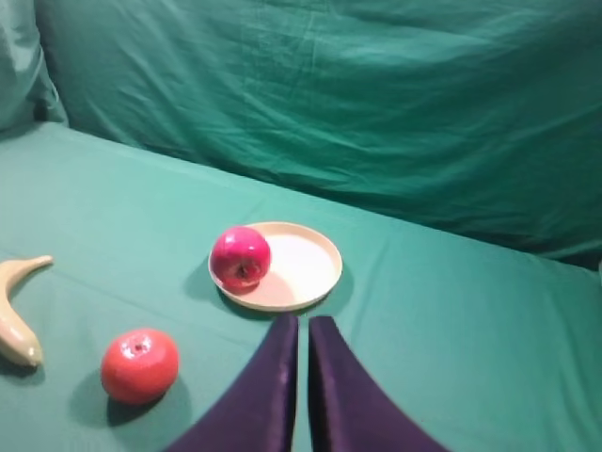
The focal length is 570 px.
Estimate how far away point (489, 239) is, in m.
0.76
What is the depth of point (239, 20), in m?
0.74
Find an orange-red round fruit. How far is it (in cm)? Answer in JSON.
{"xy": [139, 365], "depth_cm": 44.5}
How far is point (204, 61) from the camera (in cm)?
78.7
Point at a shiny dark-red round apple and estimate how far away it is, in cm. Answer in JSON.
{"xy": [242, 257], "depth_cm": 56.9}
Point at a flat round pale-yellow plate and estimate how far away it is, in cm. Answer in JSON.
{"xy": [306, 268], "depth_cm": 64.2}
